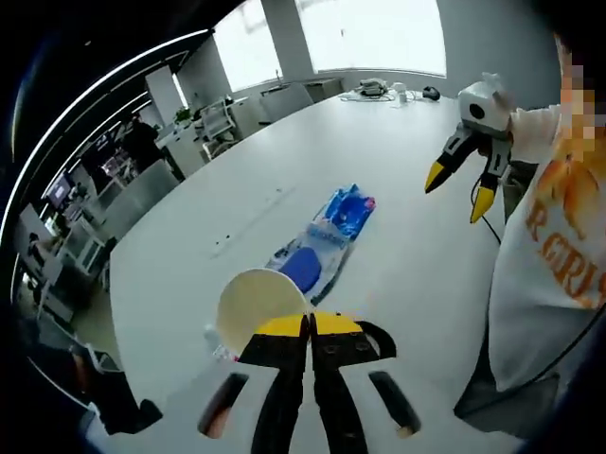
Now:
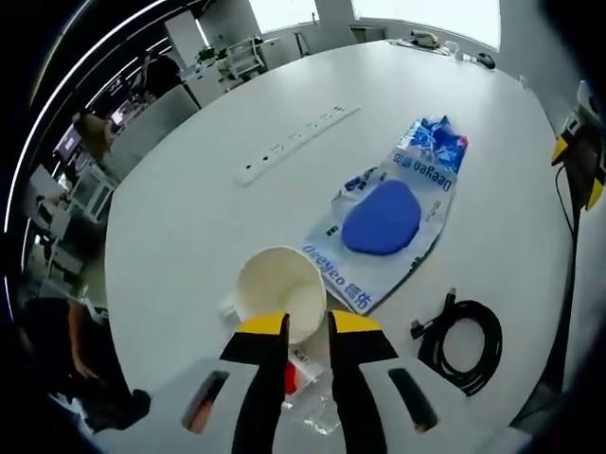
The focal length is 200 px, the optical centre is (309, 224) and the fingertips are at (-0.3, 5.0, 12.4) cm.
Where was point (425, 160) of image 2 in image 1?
[328, 229]
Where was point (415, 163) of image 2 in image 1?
[319, 233]
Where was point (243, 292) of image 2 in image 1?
[223, 316]
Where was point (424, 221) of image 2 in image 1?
[323, 273]
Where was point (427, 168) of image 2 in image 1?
[328, 235]
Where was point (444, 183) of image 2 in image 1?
[340, 243]
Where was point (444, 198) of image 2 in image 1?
[339, 254]
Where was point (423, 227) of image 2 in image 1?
[322, 276]
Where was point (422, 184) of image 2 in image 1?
[325, 247]
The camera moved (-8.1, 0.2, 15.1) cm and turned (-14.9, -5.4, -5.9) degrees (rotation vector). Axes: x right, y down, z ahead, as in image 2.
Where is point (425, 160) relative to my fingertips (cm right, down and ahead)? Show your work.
Same point in image 1: (328, 229)
Lens distortion: too large to triangulate
Depth ≈ 22.5 cm
Right of the camera ≈ 15.6 cm
Down from the camera ≈ -8.6 cm
From the fingertips = (right, down, depth) − fingertips = (15.6, -8.6, 22.5) − (-0.3, 5.0, 12.4) = (15.9, -13.6, 10.1) cm
Between the fingers? no
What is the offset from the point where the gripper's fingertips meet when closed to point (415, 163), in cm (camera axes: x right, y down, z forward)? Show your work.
Same point in image 1: (319, 233)
Lens distortion: too large to triangulate
Depth ≈ 23.2 cm
Right of the camera ≈ 14.2 cm
Down from the camera ≈ -8.3 cm
From the fingertips = (right, down, depth) − fingertips = (14.2, -8.3, 23.2) − (-0.3, 5.0, 12.4) = (14.5, -13.3, 10.8) cm
Between the fingers? no
